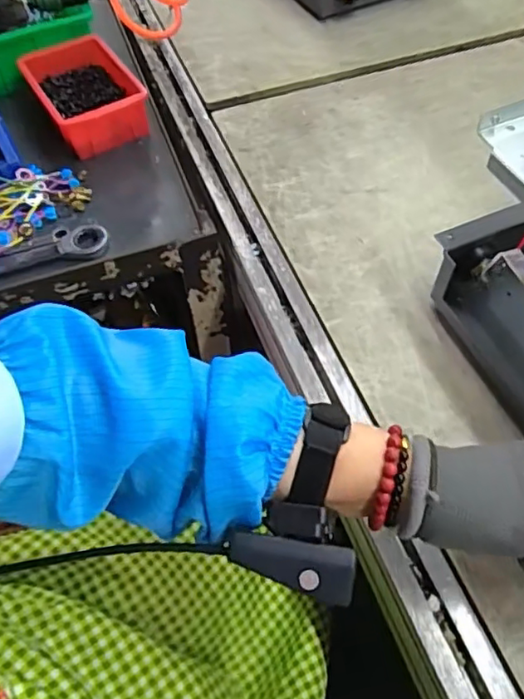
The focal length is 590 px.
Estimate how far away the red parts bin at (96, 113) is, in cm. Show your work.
Endpoints: (58, 44), (124, 145)
Actual span ~ 13.5 cm
Span in pixels = sqrt((124 - 58)**2 + (145 - 44)**2) = 121 px
Depth = focal length * actual span / span in pixels = 590 * 13.5 / 121 = 65.8 cm
